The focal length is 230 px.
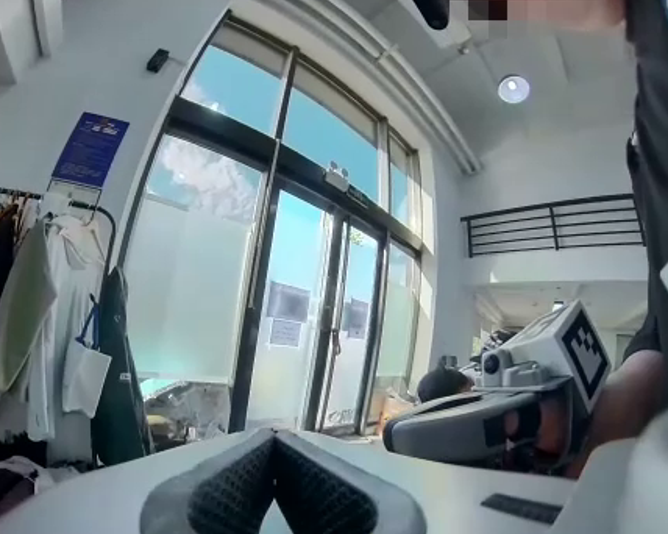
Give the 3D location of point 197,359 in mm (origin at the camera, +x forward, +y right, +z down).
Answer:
(1411, -979, 661)

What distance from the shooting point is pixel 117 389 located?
61.0 centimetres

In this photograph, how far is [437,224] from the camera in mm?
3779

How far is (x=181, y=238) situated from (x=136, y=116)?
0.882 m

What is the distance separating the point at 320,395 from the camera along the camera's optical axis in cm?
205.6

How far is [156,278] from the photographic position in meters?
1.310

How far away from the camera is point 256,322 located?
172.8 centimetres

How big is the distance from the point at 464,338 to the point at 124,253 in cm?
493.9

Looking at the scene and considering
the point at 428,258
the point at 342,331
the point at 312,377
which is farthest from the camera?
the point at 428,258

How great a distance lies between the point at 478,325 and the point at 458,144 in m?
3.545

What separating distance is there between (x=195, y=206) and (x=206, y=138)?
62.1 cm

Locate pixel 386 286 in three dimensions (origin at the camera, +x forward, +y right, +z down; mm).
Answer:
(2979, 652, 232)

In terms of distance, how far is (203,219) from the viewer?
1.628m

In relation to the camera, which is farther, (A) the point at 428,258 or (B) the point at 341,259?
(A) the point at 428,258

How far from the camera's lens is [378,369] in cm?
269.7

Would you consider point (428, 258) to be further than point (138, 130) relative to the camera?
Yes

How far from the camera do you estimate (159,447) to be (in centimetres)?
96.1

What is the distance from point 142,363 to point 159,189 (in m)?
1.268

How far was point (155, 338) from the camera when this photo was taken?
1235 mm

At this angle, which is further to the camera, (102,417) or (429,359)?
(429,359)

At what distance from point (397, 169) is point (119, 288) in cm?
402.4

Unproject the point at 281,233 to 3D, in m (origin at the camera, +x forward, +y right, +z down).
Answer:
(2.074, -0.453, -0.307)

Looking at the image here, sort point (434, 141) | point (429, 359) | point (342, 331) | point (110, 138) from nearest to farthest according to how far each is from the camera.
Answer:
point (110, 138)
point (342, 331)
point (429, 359)
point (434, 141)
